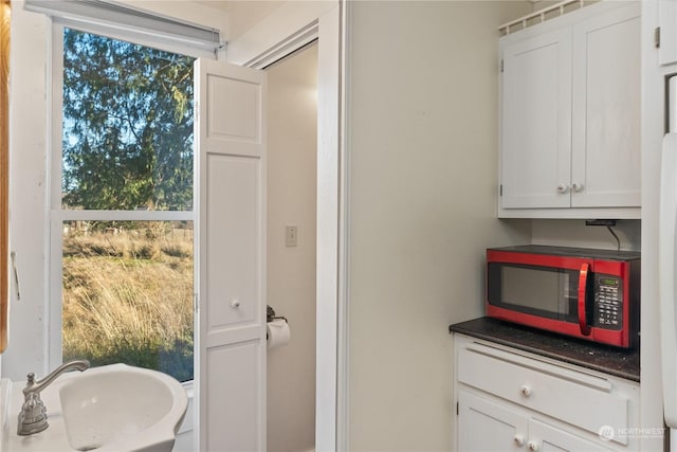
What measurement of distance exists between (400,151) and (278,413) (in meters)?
1.62

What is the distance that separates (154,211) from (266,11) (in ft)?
3.41

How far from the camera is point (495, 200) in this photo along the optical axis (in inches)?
75.4

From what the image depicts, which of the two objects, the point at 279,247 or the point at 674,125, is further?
the point at 279,247

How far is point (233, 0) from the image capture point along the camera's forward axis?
6.77 feet

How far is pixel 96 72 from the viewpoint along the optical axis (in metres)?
1.87

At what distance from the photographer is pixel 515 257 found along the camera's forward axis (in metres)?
1.68

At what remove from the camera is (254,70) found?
1.91 metres

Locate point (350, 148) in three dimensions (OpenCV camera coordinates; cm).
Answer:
(4, -26, 142)

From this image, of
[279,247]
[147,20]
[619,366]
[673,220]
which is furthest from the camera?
[279,247]

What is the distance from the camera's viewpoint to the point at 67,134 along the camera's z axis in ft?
5.88

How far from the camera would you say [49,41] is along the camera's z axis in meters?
1.71

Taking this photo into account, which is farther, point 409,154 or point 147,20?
point 147,20

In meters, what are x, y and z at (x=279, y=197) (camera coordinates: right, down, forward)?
(-0.32, -0.16, 2.31)

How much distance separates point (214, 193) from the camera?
1813mm

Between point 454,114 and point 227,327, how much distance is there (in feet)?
4.35

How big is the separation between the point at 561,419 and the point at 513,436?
20 centimetres

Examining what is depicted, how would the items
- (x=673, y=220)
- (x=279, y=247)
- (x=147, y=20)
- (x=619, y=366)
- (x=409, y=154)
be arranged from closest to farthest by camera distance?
(x=673, y=220), (x=619, y=366), (x=409, y=154), (x=147, y=20), (x=279, y=247)

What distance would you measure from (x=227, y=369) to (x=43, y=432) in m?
0.82

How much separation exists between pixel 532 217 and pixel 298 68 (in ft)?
4.84

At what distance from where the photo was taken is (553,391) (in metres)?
1.41

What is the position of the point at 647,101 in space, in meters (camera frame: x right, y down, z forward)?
(0.87, -0.35, 1.19)

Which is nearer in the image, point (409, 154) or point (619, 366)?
point (619, 366)
